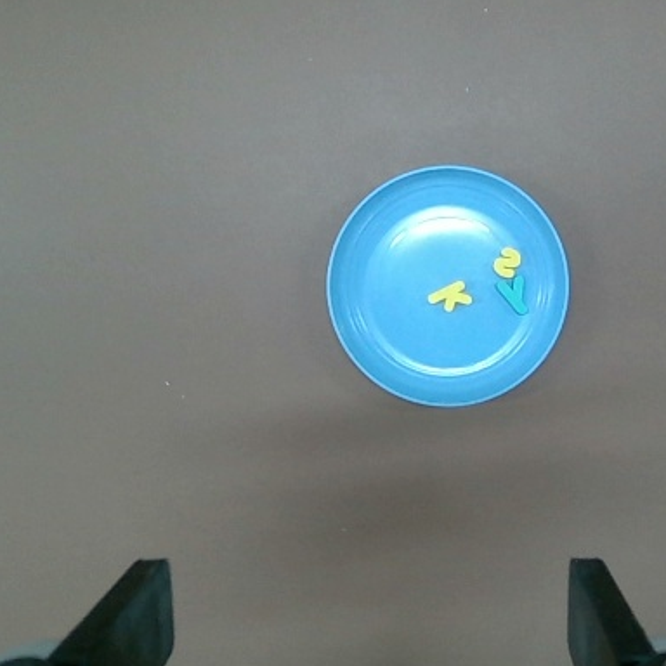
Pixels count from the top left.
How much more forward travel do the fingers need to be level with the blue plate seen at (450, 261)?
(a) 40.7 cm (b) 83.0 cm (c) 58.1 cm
(a)
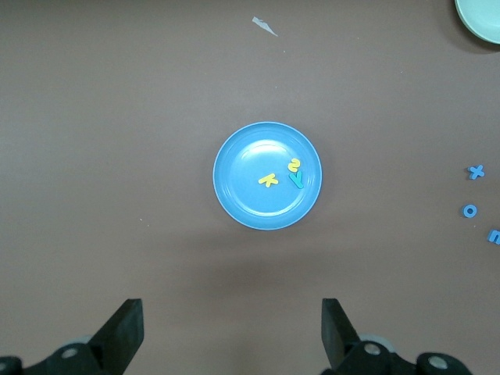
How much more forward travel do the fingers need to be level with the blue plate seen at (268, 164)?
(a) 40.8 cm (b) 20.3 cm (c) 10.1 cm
(a)
